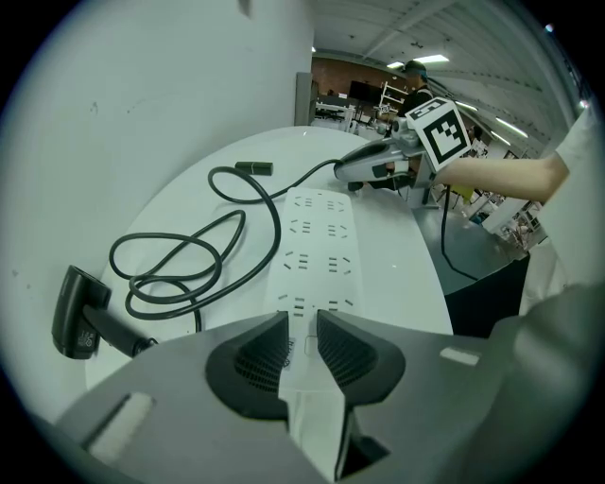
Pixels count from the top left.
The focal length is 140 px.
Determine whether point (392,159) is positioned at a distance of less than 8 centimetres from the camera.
no
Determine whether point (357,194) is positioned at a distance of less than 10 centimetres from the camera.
no
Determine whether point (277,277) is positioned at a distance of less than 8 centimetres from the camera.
no
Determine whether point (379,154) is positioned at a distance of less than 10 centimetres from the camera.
no
